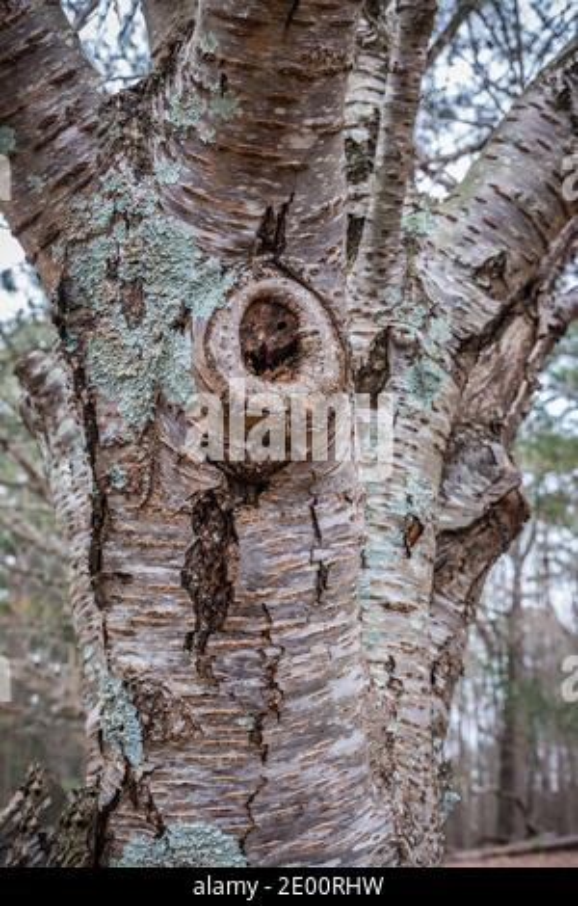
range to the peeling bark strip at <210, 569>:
1.47 m
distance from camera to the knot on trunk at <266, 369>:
1.49 m
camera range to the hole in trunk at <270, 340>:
1.49 m
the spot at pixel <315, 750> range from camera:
1.48 m
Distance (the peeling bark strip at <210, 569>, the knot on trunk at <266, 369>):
0.23 m
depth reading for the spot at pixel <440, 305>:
1.98 m
